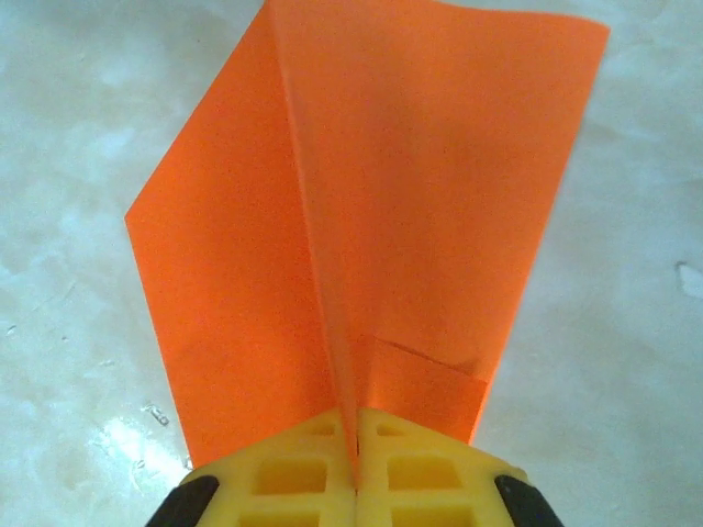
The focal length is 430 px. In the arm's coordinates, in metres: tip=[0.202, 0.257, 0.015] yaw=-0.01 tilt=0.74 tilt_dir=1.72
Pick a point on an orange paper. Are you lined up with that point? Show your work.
Orange paper: pixel (417, 187)
Going straight down, the gripper lands at: (359, 428)
Offset right in the image ~ 0.016 m
Offset up in the image ~ 0.058 m
Image right, in the arm's axes = (cos(yaw), sin(yaw)) = (cos(-0.01), sin(-0.01)) = (1.000, -0.010)
Image up, in the arm's axes = (-sin(yaw), cos(yaw)) = (0.010, 1.000)
Move = offset right * image right + offset up * image up = 0.016 * (1.000, -0.010) + 0.058 * (0.010, 1.000) = (0.017, 0.058) m
New position = tip + move = (0.202, 0.257) + (0.017, 0.058) = (0.219, 0.315) m
Distance to move = sqrt(0.017**2 + 0.058**2) = 0.060 m
Lined up (within 0.02 m)? 0.060 >= 0.02, so no
